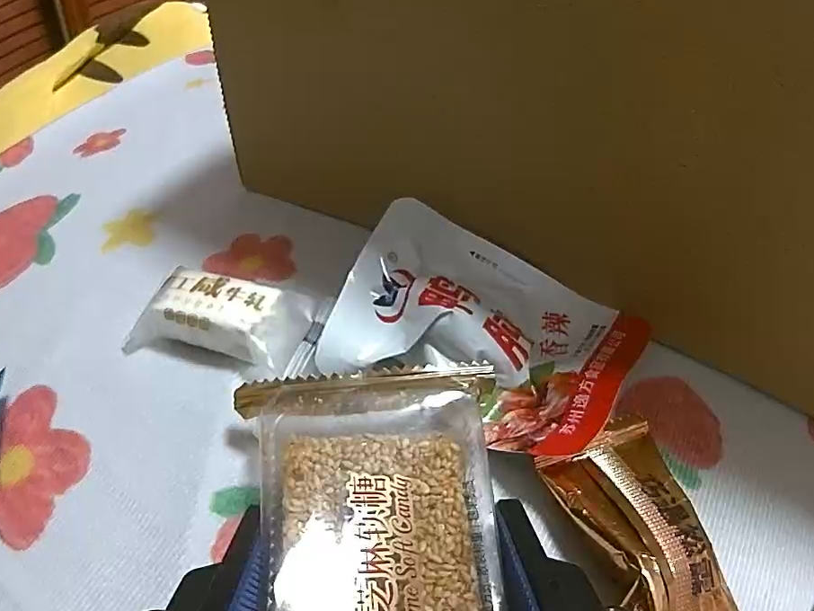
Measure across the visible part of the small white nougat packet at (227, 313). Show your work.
True size ≈ 2.4 cm
Endpoints: (219, 354), (234, 278)
Size in pixels = √((234 − 219)² + (354 − 278)²) = 77 px
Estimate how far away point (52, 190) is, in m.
0.243
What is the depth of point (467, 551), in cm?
10.3
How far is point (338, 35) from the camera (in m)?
0.143
